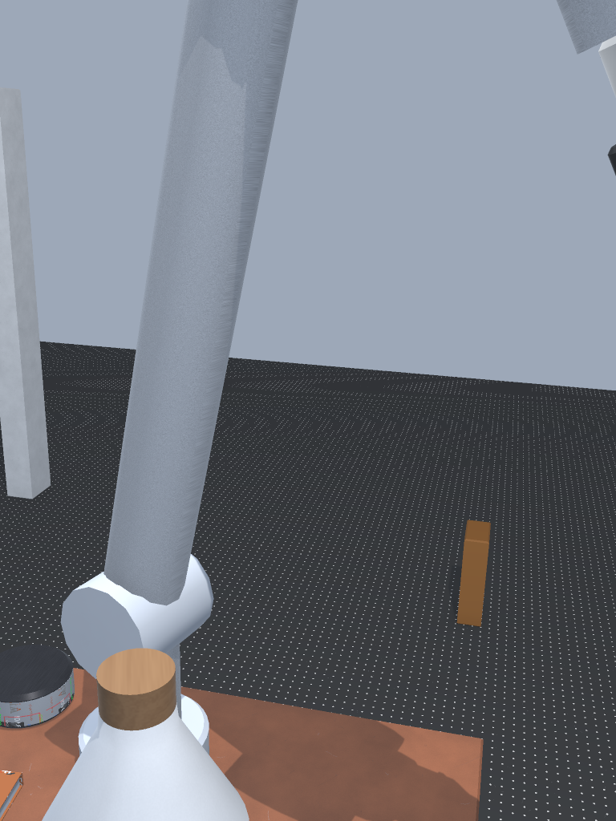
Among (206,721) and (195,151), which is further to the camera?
(206,721)

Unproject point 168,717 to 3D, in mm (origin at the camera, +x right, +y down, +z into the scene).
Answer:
(-54, 118, 329)

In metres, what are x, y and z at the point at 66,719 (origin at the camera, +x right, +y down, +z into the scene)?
(-0.217, 0.279, 0.771)

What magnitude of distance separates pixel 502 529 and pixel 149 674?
9.420 ft

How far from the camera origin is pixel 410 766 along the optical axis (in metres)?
0.725

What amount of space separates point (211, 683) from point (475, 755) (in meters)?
1.555

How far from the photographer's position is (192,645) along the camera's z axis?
2.350 meters

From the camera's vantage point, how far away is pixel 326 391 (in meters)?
4.631

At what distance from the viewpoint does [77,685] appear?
819mm

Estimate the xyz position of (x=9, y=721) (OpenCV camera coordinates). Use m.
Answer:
(-0.262, 0.273, 0.751)

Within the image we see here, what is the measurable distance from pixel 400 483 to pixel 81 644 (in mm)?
2860

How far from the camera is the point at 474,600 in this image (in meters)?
2.445

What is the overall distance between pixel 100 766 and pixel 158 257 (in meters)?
0.317

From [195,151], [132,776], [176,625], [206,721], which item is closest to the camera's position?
[132,776]

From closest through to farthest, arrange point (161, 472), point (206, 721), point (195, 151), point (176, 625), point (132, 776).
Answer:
point (132, 776) < point (195, 151) < point (161, 472) < point (176, 625) < point (206, 721)

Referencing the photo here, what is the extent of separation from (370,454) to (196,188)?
3280 mm

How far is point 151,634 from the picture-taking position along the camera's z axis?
0.632 m

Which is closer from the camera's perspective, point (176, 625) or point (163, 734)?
point (163, 734)

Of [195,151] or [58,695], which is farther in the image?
[58,695]

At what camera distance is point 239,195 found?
1.708ft

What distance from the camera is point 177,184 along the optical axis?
516 mm

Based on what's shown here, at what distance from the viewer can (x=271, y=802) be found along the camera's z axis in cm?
68.2

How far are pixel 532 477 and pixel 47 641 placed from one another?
206.9 centimetres
